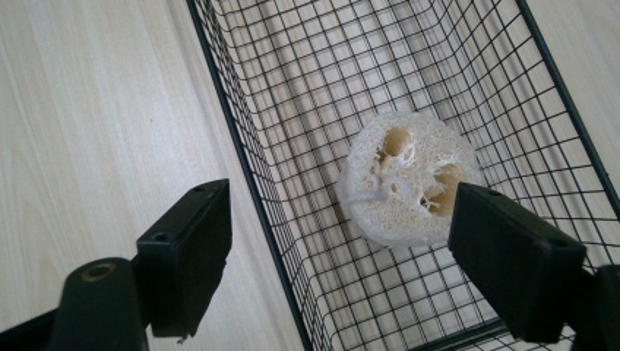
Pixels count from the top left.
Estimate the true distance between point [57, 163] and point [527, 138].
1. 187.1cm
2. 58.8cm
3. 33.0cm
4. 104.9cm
3
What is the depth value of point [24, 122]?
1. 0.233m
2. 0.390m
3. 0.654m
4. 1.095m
1
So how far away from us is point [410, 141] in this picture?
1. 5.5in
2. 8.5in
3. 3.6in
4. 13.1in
1
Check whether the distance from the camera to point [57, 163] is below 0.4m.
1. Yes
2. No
1
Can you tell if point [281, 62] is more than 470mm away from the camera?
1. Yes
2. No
2
